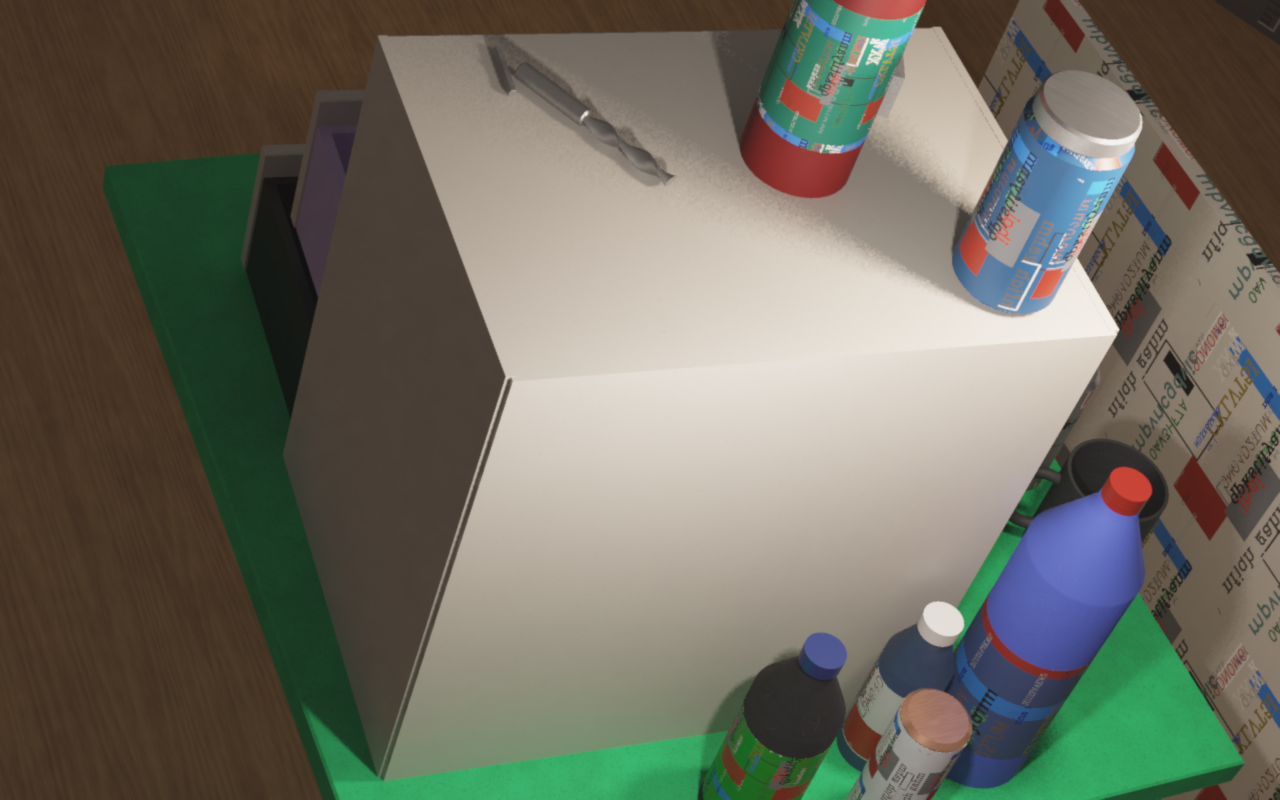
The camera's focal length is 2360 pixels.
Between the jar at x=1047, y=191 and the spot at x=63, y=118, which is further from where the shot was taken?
spot at x=63, y=118
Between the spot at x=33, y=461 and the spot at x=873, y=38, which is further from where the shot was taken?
spot at x=33, y=461
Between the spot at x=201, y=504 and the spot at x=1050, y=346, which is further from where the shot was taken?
spot at x=201, y=504
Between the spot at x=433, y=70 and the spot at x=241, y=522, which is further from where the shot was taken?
spot at x=241, y=522
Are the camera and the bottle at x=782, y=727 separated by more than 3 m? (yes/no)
No.
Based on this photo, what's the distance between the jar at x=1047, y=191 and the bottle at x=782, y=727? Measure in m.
0.41
